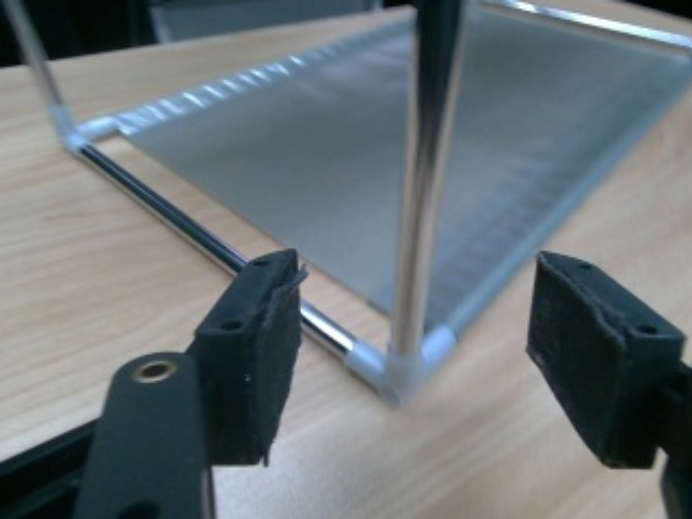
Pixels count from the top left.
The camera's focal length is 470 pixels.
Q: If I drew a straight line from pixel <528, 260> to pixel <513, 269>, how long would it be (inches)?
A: Just about 0.5 in.
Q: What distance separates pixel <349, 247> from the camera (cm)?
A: The camera is 22.9 cm from pixel <349, 247>.
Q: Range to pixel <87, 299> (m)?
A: Roughly 0.206 m.
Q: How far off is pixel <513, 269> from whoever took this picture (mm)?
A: Somewhere near 217 mm.
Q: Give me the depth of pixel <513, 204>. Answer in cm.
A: About 25.5 cm from the camera.
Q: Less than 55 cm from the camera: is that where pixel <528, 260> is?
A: yes
